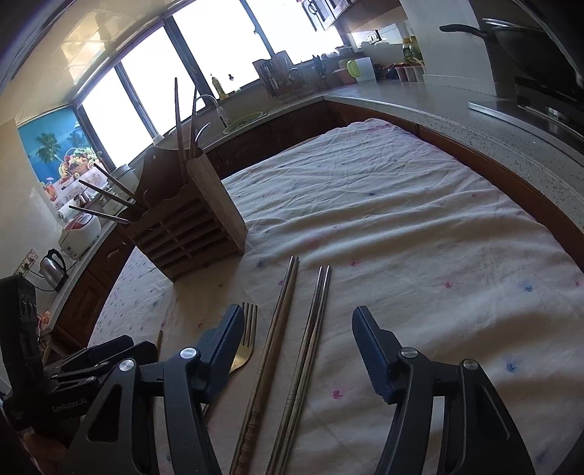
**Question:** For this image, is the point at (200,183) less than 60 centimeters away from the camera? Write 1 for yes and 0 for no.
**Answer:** 1

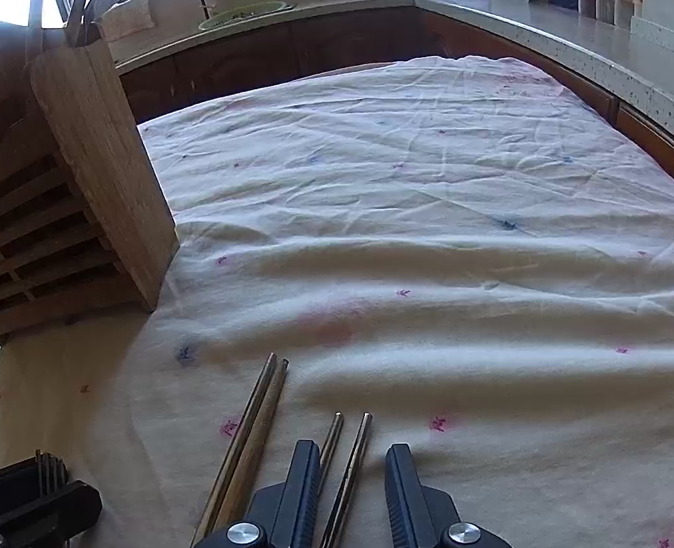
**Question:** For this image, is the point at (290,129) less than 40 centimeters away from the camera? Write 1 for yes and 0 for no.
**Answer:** 1

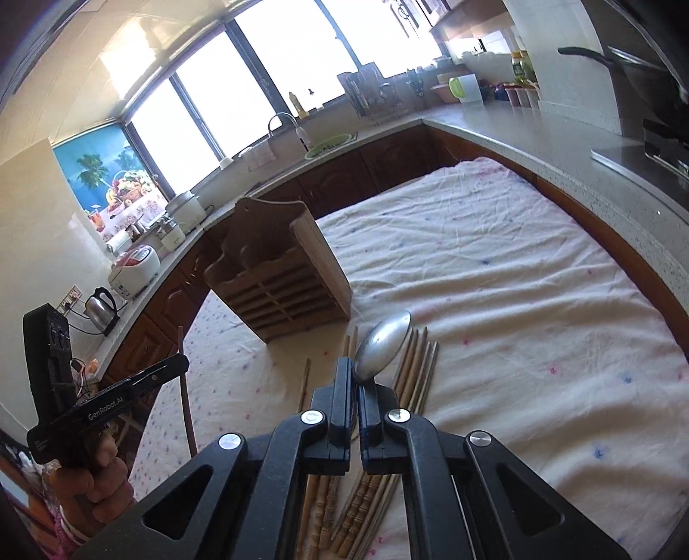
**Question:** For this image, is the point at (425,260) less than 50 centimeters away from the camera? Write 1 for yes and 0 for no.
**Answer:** 1

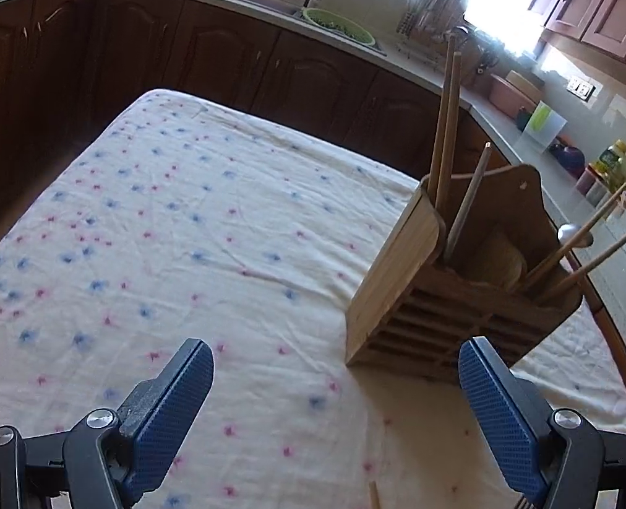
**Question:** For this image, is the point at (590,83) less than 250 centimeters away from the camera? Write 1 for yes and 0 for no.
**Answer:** 1

